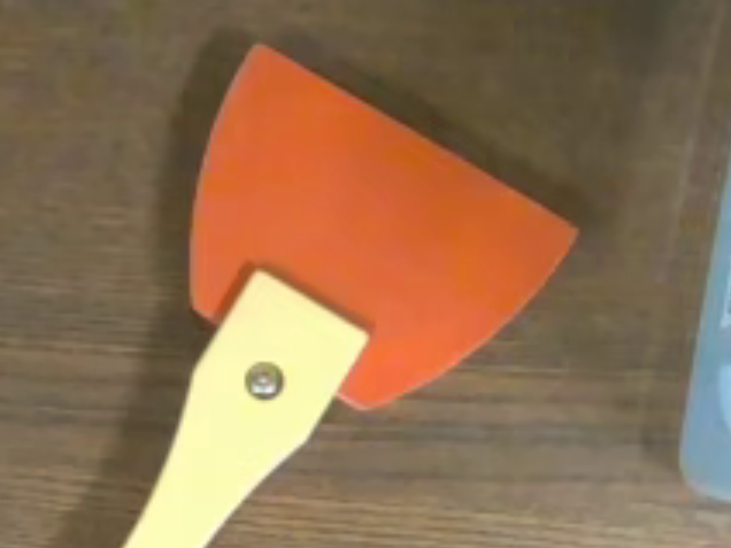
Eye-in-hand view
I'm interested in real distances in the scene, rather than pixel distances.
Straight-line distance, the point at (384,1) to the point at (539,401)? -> Around 11.8 cm.
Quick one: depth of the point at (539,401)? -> Approximately 30.7 cm.
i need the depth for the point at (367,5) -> Approximately 32.2 cm.
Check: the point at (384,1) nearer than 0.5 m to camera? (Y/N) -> Y
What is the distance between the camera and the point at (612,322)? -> About 31.4 cm.
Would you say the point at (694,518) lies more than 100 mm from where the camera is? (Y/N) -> Y
